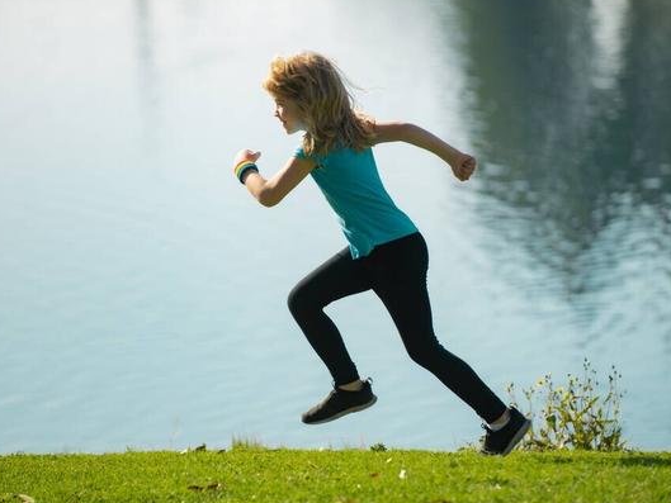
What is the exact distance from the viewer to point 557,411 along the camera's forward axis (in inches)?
703

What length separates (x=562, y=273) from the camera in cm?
4796

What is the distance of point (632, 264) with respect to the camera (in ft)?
156

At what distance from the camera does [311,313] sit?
12.7 meters

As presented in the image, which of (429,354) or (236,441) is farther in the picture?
(236,441)

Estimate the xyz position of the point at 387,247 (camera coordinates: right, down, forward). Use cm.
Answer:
(25, -2, 1232)

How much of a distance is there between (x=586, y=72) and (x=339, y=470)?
6759 centimetres

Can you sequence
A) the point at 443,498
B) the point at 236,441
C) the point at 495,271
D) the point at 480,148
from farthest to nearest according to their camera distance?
the point at 480,148
the point at 495,271
the point at 236,441
the point at 443,498

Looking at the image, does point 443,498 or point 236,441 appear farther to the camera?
point 236,441

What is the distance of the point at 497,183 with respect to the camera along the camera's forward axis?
195 ft

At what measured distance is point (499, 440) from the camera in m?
12.9

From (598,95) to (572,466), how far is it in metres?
61.6

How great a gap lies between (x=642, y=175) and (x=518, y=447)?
137 ft

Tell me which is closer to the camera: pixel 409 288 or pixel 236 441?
pixel 409 288

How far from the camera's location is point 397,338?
43580 mm

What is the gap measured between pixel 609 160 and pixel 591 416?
4364cm

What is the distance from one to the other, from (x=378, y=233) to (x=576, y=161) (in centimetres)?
4933

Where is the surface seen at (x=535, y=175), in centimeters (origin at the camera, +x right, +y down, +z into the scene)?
(460, -175, 5978)

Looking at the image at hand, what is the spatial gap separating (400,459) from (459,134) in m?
53.4

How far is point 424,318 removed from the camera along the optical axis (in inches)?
486

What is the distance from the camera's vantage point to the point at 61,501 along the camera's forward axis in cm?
1299

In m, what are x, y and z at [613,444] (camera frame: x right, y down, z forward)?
(1.82, 1.26, 17.06)

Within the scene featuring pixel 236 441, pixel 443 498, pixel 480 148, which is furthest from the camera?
pixel 480 148
